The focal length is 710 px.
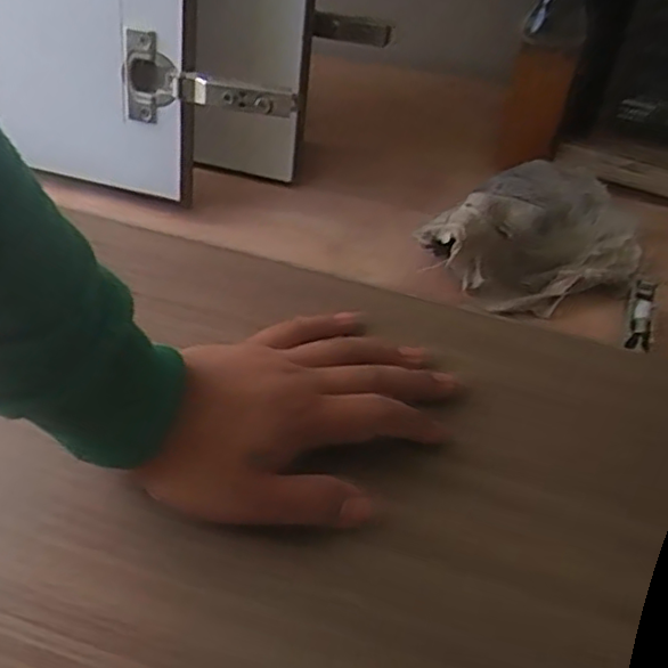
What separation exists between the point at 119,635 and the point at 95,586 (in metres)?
0.026

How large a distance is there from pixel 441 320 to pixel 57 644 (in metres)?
0.263

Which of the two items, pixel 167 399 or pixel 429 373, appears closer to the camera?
pixel 167 399

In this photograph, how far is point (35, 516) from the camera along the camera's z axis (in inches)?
13.76

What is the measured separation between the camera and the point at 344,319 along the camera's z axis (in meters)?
0.419

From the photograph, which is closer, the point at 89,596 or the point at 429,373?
the point at 89,596

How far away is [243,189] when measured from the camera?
0.568 metres

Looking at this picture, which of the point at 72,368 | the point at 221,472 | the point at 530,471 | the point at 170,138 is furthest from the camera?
the point at 170,138

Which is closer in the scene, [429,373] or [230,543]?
[230,543]

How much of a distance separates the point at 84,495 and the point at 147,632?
3.08 inches

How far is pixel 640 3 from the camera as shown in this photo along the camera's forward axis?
595mm

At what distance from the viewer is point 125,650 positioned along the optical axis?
1.025 ft

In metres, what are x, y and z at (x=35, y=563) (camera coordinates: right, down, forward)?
(-0.141, 0.108, 0.335)

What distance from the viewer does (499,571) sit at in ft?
1.100

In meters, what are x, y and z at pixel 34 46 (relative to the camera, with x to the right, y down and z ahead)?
(-0.210, -0.202, 0.498)

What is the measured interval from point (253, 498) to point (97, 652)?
0.094 metres

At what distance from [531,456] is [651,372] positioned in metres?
0.099

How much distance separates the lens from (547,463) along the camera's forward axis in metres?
0.377

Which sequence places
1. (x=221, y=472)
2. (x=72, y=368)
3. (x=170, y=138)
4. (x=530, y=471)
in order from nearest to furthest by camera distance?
(x=72, y=368)
(x=221, y=472)
(x=530, y=471)
(x=170, y=138)

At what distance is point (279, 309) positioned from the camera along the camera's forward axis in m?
0.439

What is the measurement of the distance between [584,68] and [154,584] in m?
0.576

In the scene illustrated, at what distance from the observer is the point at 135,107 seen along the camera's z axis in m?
0.499

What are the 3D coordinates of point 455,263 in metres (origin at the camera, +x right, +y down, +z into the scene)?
(0.081, -0.047, 0.476)
